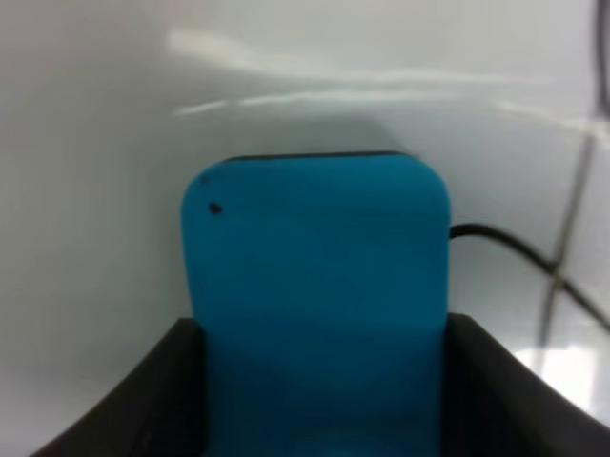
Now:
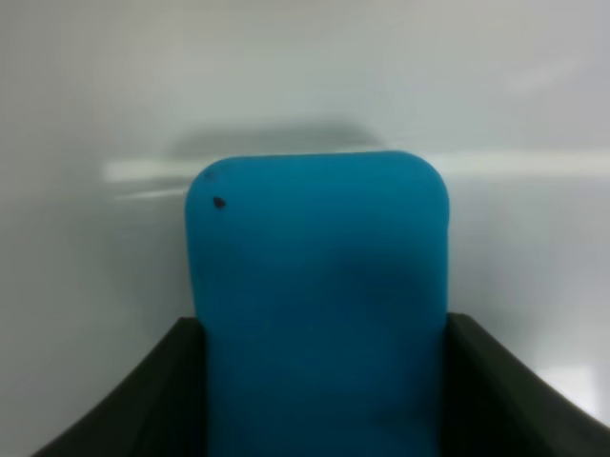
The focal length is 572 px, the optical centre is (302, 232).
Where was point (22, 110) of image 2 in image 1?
out of view
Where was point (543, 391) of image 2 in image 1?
on the gripper
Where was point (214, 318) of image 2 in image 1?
moved
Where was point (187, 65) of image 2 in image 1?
out of view
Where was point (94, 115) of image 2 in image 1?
out of view
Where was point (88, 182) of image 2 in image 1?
out of view
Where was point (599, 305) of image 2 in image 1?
out of view
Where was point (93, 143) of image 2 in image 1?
out of view
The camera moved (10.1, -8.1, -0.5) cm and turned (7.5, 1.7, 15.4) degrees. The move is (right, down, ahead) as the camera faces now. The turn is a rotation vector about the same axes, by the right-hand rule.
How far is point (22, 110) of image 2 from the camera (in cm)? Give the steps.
Match in image 1: out of view, so can't triangulate
Estimated depth ≈ 14.4 cm
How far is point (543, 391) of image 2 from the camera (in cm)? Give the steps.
Match in image 1: it moves with the camera, so can't triangulate
Estimated depth ≈ 10.4 cm
